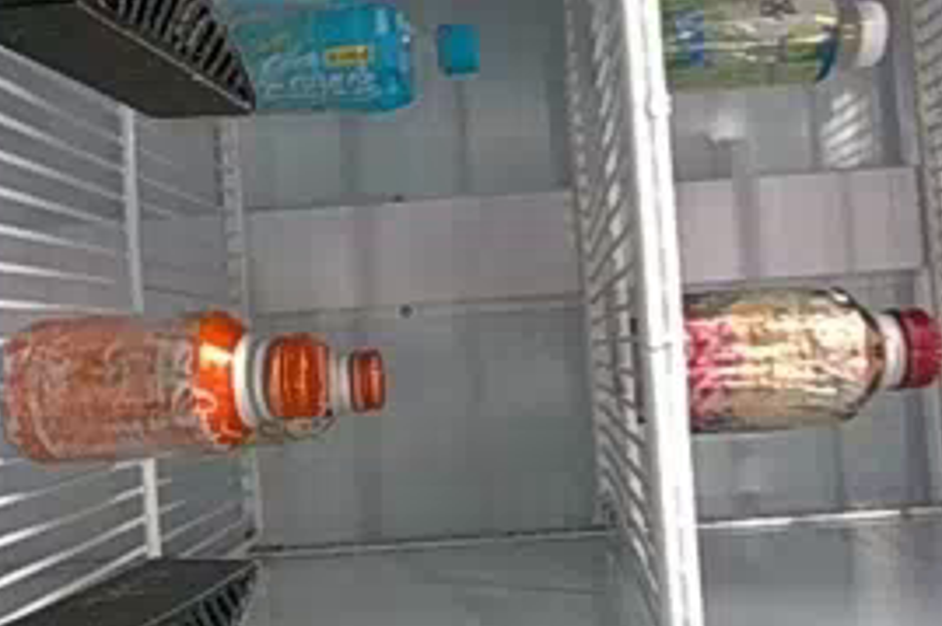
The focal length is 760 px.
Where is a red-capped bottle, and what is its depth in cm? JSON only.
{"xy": [793, 361], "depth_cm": 32.7}
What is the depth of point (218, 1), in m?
0.344
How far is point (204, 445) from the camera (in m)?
0.336
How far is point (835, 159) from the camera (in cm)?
63.9
